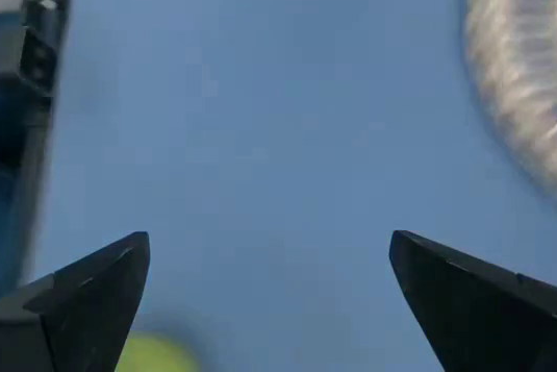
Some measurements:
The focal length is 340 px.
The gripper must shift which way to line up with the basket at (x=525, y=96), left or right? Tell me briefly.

The basket at (x=525, y=96) lies to the gripper's right.

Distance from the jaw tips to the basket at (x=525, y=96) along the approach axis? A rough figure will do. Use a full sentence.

In the gripper's forward direction, the gap from the tips to the basket at (x=525, y=96) measures 15cm.

